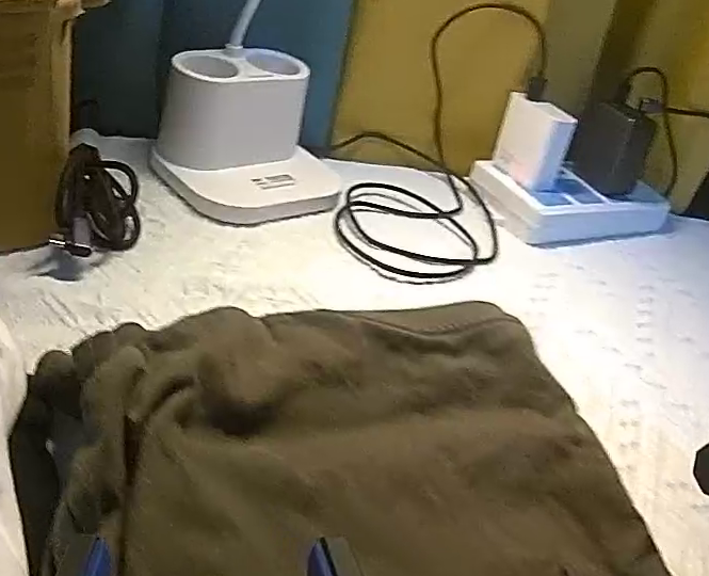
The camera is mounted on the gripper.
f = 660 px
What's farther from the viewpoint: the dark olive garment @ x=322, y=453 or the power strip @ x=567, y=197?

power strip

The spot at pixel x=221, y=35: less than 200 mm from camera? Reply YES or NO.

NO.

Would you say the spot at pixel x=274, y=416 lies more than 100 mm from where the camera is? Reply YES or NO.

YES.

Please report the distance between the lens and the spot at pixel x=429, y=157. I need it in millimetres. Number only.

481

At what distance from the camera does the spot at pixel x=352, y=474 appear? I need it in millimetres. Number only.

219

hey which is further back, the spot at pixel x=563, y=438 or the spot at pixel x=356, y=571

spot at pixel x=563, y=438

